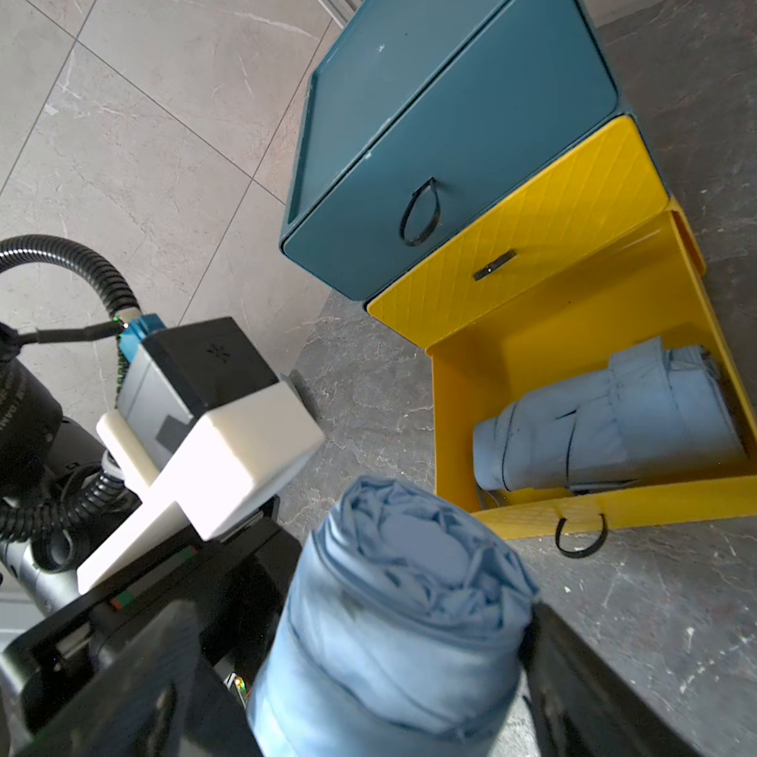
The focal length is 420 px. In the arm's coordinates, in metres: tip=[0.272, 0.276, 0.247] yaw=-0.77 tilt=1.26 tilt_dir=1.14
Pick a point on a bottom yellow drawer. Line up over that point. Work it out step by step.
Bottom yellow drawer: at (627, 295)
Where the gripper would land: (682, 686)
Offset right in the image: about 0.058 m (as if seen from straight overhead; perspective puts the point's pixel left of the landing spot)
Offset up in the image: about 0.228 m
Image right, in the arm's axes = (cos(yaw), sin(yaw)) = (cos(-0.77), sin(-0.77)) = (0.718, -0.696)
Image up, in the arm's axes = (-sin(yaw), cos(yaw)) = (0.696, 0.718)
Move = offset right * image right + offset up * image up = 0.058 * (0.718, -0.696) + 0.228 * (0.696, 0.718) = (0.200, 0.123) m
Target = tip + move = (0.272, 0.276) + (0.200, 0.123) = (0.472, 0.399) m
Length of the move = sqrt(0.200^2 + 0.123^2) = 0.235 m
Already lined up (within 0.02 m)? 0.235 >= 0.02, so no
